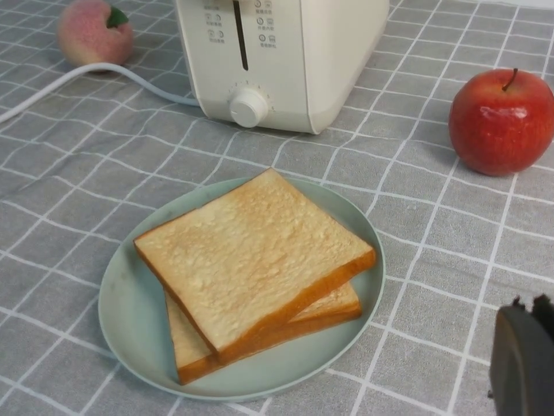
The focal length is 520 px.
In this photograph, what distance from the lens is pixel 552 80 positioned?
511mm

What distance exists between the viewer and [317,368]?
1.013 ft

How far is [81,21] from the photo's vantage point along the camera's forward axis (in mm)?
582

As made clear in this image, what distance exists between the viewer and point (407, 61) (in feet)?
1.884

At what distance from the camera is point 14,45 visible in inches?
28.45

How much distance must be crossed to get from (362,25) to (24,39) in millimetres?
486

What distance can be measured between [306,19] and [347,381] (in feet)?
0.840

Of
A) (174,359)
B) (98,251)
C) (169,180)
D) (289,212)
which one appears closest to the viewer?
(174,359)

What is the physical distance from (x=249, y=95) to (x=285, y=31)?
2.59 inches

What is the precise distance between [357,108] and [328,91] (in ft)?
0.295

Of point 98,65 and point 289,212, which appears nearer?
point 289,212

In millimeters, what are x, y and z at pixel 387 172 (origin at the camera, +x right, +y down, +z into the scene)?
(91, -30, 428)

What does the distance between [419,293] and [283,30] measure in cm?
21.9

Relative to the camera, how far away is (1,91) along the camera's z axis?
0.629 meters

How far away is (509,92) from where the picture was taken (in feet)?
1.244

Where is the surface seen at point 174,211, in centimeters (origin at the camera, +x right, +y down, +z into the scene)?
(-7.9, 0.3, 41.3)

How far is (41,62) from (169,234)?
428 millimetres

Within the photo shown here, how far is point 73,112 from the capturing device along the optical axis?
57.1cm

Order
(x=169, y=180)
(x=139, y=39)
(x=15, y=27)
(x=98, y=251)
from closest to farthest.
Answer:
(x=98, y=251)
(x=169, y=180)
(x=139, y=39)
(x=15, y=27)

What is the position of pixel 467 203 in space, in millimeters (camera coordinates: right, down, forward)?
(147, -4, 396)

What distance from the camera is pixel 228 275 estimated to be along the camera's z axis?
328mm

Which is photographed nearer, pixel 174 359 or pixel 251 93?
pixel 174 359

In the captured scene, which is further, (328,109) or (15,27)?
(15,27)
